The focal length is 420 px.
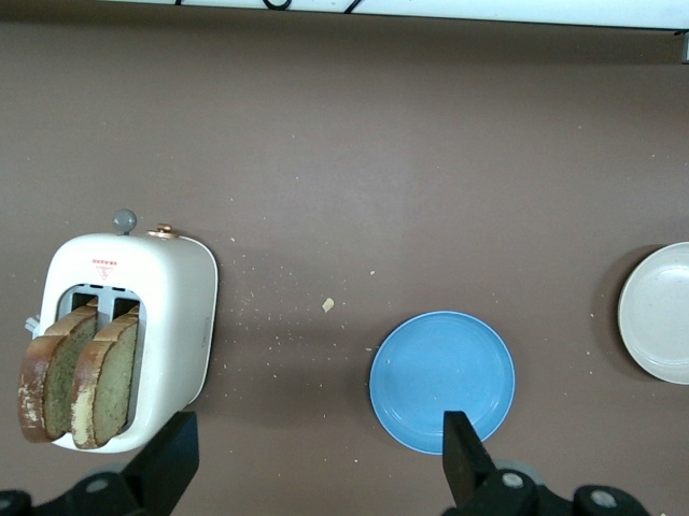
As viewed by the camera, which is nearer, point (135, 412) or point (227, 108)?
point (135, 412)

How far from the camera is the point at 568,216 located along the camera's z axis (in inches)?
22.86

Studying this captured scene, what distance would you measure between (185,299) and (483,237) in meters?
0.394

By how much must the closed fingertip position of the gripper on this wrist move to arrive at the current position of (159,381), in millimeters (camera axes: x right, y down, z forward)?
(-180, 58, 255)

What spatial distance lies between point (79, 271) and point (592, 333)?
0.644 meters

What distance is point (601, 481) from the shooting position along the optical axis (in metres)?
0.596

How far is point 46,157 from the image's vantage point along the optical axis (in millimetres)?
558

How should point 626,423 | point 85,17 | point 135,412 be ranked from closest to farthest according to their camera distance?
point 135,412
point 85,17
point 626,423

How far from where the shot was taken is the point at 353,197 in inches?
22.54

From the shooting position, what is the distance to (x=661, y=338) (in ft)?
1.905

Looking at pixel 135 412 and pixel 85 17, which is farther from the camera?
pixel 85 17

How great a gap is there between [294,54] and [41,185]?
38.6 cm

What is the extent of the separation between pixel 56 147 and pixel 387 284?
19.09 inches

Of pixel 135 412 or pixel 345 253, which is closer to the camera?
pixel 135 412

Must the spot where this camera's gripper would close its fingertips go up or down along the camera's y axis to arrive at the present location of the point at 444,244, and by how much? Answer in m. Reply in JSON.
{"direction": "up", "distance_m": 0.087}

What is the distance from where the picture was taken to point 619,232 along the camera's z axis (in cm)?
58.3

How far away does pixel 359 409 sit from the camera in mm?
584

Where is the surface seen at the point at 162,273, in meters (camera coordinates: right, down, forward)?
(-0.185, 0.011, 0.413)

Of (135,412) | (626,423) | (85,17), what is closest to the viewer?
(135,412)

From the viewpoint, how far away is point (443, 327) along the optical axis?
57.5 centimetres

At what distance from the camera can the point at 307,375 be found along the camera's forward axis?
1.904 feet

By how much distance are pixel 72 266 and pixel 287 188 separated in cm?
27.0

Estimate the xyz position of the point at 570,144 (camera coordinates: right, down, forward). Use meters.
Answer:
(0.309, -0.165, 0.577)

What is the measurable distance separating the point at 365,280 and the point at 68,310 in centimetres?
34.6

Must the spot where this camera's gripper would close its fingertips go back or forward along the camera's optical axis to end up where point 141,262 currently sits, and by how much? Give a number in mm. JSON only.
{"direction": "forward", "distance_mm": 245}

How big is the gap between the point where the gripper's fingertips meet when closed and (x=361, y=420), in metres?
0.451

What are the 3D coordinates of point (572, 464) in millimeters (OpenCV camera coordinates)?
(322, 292, 594)
